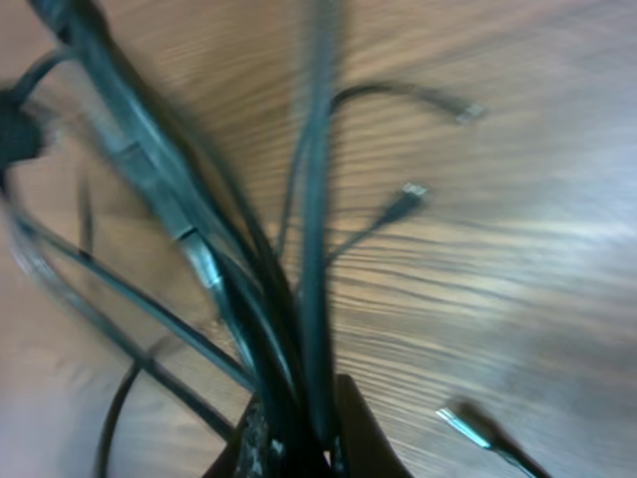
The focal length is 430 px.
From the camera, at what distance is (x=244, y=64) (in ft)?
1.067

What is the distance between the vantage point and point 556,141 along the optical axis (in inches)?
8.17

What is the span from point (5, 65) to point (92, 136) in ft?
0.812

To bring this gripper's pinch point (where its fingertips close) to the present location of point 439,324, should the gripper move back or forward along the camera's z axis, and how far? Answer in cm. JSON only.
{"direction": "forward", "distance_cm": 14.2}

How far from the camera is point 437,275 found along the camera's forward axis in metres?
0.239

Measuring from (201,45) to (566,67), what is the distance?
0.893ft

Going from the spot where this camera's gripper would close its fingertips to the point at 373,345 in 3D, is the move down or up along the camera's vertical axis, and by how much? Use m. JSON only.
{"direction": "down", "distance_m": 0.030}

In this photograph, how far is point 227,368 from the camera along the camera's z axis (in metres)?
0.325

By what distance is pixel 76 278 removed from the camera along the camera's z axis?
446 millimetres

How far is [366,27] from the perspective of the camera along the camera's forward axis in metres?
0.268

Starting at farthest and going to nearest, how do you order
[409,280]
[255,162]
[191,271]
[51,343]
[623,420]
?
[51,343], [191,271], [255,162], [409,280], [623,420]

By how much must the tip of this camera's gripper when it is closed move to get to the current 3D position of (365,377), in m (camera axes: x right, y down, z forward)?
(0.027, 0.050, 0.166)

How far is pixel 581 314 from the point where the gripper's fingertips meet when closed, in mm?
162

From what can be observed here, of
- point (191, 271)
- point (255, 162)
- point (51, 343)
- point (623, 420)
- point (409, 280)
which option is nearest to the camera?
point (623, 420)

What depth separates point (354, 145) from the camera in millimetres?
270

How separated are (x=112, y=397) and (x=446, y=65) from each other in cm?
39.9

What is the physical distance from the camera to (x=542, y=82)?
0.696 ft

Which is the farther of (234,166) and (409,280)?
(234,166)

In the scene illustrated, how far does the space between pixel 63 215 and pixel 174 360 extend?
0.746 feet

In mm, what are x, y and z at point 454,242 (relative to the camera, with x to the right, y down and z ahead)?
(74, 2, 234)

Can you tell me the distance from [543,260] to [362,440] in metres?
0.180

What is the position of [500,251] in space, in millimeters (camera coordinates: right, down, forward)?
(94, 6, 220)

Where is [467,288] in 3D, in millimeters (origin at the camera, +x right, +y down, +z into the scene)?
(80, 27, 229)

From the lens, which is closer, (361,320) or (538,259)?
(538,259)

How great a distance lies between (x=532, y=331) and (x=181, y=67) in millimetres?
332

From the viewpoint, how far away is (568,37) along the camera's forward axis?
0.676 ft

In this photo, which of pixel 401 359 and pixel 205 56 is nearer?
pixel 401 359
